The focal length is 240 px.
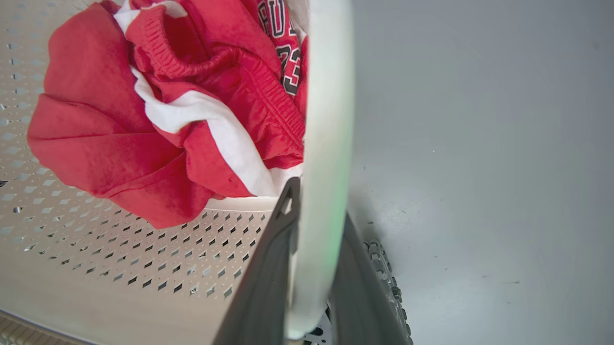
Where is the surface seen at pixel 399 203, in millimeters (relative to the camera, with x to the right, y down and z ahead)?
(184, 63, 459)

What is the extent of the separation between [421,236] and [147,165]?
47.3cm

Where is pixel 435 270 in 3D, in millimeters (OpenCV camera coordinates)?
(265, 202, 476)

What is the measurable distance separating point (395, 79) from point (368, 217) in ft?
0.86

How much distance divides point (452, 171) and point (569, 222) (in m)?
0.18

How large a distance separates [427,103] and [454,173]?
0.452 feet

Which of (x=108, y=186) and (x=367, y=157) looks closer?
(x=108, y=186)

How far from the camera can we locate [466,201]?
0.43 m

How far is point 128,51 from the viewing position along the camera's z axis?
17.1 centimetres

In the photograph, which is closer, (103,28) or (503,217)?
(103,28)

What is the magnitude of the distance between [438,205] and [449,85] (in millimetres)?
217

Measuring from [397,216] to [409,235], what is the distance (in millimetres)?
45

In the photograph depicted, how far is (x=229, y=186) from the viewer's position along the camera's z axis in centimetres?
18.8

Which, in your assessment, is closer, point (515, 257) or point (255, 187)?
point (255, 187)

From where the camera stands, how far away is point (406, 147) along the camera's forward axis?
17.04 inches

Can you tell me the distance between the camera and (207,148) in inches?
6.88

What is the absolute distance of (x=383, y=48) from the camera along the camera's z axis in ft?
1.28

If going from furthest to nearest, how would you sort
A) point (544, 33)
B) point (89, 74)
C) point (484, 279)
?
point (484, 279), point (544, 33), point (89, 74)

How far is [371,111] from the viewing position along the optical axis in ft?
1.41

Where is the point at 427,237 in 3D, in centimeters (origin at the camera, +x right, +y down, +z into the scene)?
(24.2, 13.2, 46.5)

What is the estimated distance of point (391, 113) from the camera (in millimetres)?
423

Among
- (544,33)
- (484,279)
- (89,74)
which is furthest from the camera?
(484,279)

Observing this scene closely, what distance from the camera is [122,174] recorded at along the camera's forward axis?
0.17 m
